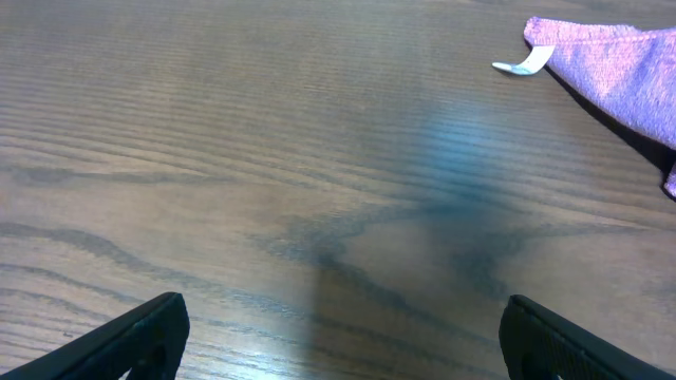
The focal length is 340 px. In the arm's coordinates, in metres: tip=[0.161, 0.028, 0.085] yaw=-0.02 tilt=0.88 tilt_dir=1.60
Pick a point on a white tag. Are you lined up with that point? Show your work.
White tag: pixel (533, 63)
Going straight down, the gripper lands at: (348, 327)
Error right in the picture ≈ 0.133 m
Error up in the picture ≈ 0.175 m
Picture right, in the arm's axes = (cos(yaw), sin(yaw)) = (cos(-0.02), sin(-0.02)) = (1.000, -0.020)
Picture up, in the arm's axes = (-sin(yaw), cos(yaw)) = (0.020, 1.000)
Move = error right × picture right + error up × picture up = 0.133 × (1.000, -0.020) + 0.175 × (0.020, 1.000) = (0.137, 0.172) m
New position = tip + move = (0.161, 0.028) + (0.137, 0.172) = (0.298, 0.200) m
Length of the move = √(0.137² + 0.172²) = 0.220 m
Lined up (within 0.02 m)? 0.220 ≥ 0.02, so no
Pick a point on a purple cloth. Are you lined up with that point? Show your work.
Purple cloth: pixel (614, 59)
Going straight down, the gripper lands at: (348, 327)
Error right in the picture ≈ 0.176 m
Error up in the picture ≈ 0.164 m
Picture right, in the arm's axes = (cos(yaw), sin(yaw)) = (cos(-0.02), sin(-0.02)) = (1.000, -0.020)
Picture up, in the arm's axes = (-sin(yaw), cos(yaw)) = (0.020, 1.000)
Move = error right × picture right + error up × picture up = 0.176 × (1.000, -0.020) + 0.164 × (0.020, 1.000) = (0.179, 0.160) m
New position = tip + move = (0.161, 0.028) + (0.179, 0.160) = (0.340, 0.188) m
Length of the move = √(0.179² + 0.160²) = 0.240 m
Lined up (within 0.02 m)? 0.240 ≥ 0.02, so no
